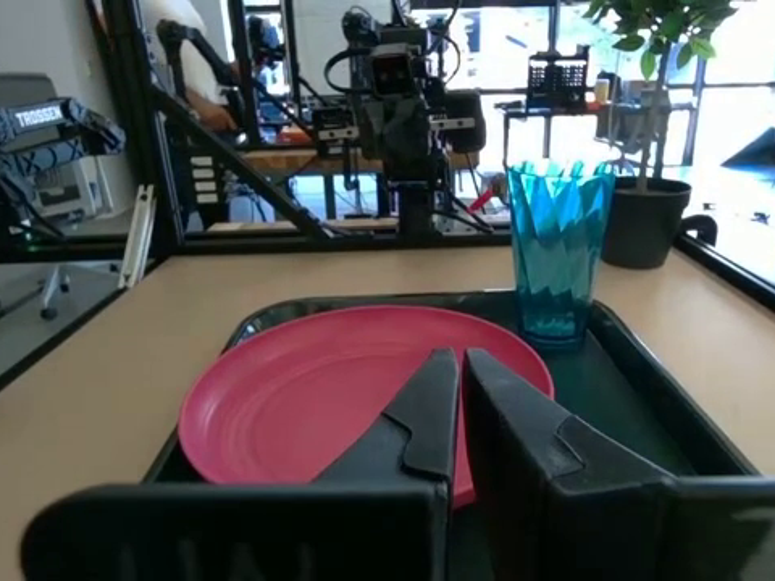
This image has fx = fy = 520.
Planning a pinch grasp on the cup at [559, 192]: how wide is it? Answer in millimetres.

I'd put it at 72 mm.

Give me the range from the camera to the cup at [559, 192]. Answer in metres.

Its depth is about 0.424 m.

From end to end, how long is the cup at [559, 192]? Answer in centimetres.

About 16.3 cm.

